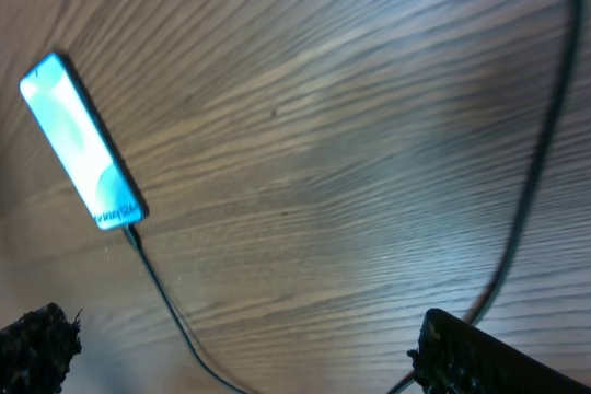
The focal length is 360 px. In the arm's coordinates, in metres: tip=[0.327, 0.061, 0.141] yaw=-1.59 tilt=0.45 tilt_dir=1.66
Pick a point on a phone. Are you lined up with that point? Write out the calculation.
Phone: pixel (51, 89)
Spot straight below the gripper: (358, 151)
Gap right in the image: about -0.258 m
Gap up in the image: about 0.016 m
Image right, in the arm's axes = (cos(yaw), sin(yaw)) = (cos(-1.59), sin(-1.59)) = (-0.019, -1.000)
Image up, in the arm's axes = (-sin(yaw), cos(yaw)) = (1.000, -0.019)
Move = gap right * image right + gap up * image up = -0.258 * (-0.019, -1.000) + 0.016 * (1.000, -0.019) = (0.021, 0.258) m
Goal = tip + move = (0.327, 0.061) + (0.021, 0.258) = (0.348, 0.319) m
Length of the move = sqrt(0.021^2 + 0.258^2) = 0.259 m
Lined up (within 0.02 m)? 0.259 >= 0.02, so no
